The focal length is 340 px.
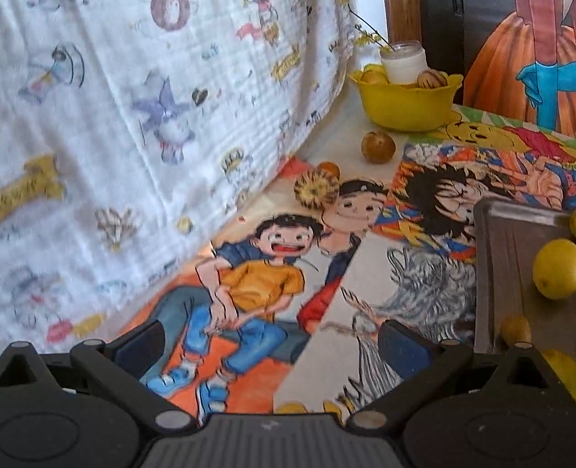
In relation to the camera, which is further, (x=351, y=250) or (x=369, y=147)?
(x=369, y=147)

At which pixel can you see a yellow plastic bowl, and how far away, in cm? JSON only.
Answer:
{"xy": [406, 101], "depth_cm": 50.7}

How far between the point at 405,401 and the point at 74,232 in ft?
0.682

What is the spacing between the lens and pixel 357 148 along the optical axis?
537 mm

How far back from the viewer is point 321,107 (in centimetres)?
47.4

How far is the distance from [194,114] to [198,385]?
21.1 centimetres

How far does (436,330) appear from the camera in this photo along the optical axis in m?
0.249

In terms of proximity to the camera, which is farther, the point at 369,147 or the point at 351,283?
the point at 369,147

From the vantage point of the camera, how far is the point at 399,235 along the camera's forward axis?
34.3 centimetres

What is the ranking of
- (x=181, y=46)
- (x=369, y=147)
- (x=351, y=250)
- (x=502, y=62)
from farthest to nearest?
(x=502, y=62) > (x=369, y=147) > (x=351, y=250) > (x=181, y=46)

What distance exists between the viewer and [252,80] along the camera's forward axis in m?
0.302

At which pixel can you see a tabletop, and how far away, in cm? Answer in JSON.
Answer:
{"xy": [341, 145], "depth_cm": 55.1}

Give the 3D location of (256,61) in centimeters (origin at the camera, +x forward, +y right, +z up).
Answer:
(29.8, -3.0, 16.9)

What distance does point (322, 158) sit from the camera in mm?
516

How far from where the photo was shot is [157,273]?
0.264m

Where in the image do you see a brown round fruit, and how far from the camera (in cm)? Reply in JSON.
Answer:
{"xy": [378, 146], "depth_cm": 47.2}

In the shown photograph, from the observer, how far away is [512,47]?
65.3 centimetres

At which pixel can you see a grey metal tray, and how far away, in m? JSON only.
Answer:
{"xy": [508, 252], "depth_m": 0.306}

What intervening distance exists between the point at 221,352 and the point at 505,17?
99.2cm

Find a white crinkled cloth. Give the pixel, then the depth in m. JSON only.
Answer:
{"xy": [97, 76], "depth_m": 0.171}

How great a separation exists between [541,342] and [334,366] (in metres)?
0.185

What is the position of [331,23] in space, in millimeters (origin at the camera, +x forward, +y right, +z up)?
(448, 72, 329)
